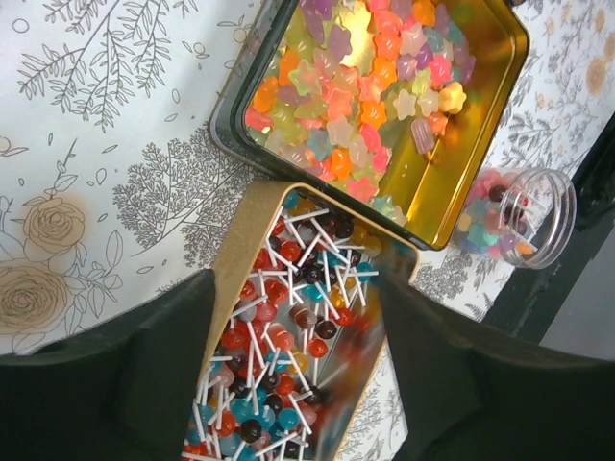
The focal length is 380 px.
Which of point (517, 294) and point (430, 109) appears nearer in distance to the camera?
point (430, 109)

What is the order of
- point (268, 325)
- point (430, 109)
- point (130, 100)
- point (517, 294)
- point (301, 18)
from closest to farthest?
1. point (130, 100)
2. point (301, 18)
3. point (268, 325)
4. point (430, 109)
5. point (517, 294)

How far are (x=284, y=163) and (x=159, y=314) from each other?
0.113 metres

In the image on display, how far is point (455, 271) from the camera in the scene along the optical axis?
353 mm

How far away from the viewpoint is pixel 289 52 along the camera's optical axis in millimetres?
220

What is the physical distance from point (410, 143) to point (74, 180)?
0.229 m

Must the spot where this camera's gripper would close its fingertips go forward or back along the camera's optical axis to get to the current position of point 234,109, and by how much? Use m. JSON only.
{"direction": "forward", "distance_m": 0.030}

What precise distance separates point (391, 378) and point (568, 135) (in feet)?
1.069

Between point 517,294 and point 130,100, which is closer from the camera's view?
point 130,100

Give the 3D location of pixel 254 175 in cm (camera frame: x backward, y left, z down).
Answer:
(-24.0, 2.9, -3.7)

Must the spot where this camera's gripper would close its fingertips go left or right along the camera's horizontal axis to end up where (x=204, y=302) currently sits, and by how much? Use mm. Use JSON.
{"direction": "left", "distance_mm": 32}

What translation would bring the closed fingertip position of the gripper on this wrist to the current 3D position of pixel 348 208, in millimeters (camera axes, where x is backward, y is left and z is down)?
(-69, -29, -32)

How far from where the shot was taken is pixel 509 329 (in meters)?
0.417

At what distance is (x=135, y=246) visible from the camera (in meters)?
0.213

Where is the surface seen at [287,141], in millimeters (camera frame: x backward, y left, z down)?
(-226, 7, -55)

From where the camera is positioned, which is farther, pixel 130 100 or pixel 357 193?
pixel 357 193

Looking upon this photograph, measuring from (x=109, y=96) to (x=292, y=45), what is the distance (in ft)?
0.348

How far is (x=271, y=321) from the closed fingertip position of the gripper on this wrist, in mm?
123

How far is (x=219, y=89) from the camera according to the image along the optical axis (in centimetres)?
22.0

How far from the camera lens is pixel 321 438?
0.269m

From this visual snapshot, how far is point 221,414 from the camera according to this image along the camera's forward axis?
23.0 cm

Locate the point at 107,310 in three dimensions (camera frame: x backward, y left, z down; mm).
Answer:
(-211, 109, 43)

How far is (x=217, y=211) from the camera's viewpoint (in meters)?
0.232

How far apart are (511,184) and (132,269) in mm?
279

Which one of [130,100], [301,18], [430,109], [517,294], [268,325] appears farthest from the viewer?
[517,294]

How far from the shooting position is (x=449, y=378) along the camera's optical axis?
78 mm

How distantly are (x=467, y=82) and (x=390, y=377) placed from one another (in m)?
0.258
